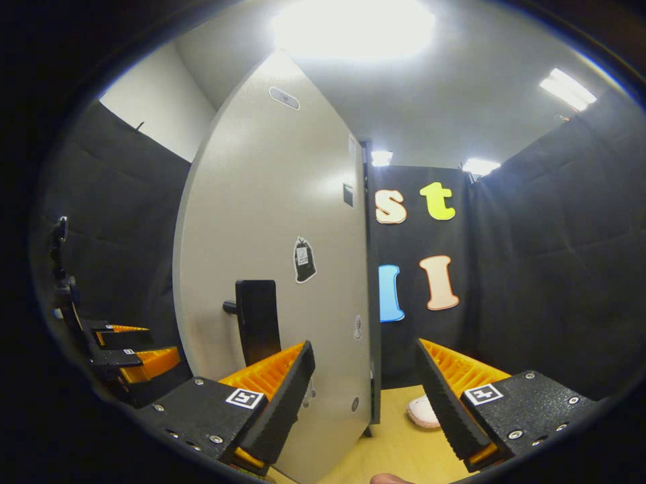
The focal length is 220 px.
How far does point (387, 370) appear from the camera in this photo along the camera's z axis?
0.73 metres

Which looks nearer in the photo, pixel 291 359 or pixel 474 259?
pixel 291 359

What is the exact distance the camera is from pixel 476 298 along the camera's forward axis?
81.2cm

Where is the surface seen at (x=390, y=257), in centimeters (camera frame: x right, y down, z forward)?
(31.4, 8.4, 96.4)

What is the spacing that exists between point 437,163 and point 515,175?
2.068 ft

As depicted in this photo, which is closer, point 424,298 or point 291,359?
point 291,359

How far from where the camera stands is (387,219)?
106.3cm

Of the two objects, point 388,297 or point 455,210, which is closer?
point 388,297

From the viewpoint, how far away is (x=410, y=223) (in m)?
1.03

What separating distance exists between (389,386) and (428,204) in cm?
106.9

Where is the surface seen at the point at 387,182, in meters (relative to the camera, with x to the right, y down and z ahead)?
(0.365, -0.400, 1.173)

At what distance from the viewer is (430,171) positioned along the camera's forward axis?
1.15 m

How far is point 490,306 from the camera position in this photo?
72.8cm

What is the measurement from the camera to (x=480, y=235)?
0.89 meters

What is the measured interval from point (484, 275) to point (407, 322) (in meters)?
0.47

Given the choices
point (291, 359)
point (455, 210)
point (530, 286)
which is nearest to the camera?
point (291, 359)

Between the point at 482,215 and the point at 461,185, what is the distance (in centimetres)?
29.7

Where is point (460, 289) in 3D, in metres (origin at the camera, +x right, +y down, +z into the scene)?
(0.646, 0.259, 0.846)

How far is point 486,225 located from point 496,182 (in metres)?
0.29

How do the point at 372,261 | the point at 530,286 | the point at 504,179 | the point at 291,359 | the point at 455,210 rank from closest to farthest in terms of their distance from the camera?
the point at 291,359
the point at 372,261
the point at 530,286
the point at 504,179
the point at 455,210

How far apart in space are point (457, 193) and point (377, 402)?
1.24 m

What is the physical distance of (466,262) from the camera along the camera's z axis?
0.89 metres

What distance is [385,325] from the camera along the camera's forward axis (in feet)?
2.69
